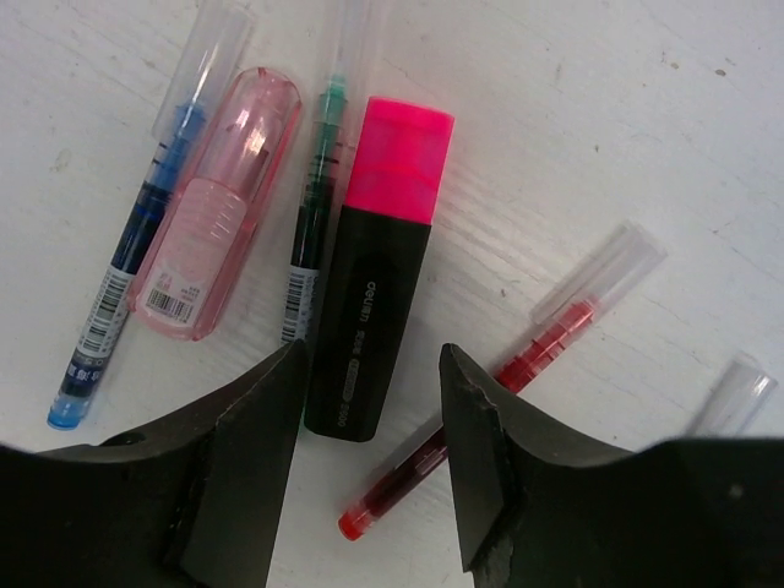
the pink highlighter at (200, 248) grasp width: 25 mm.
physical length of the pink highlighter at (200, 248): 84 mm.
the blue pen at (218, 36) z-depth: 142 mm.
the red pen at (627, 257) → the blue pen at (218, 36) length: 146 mm.
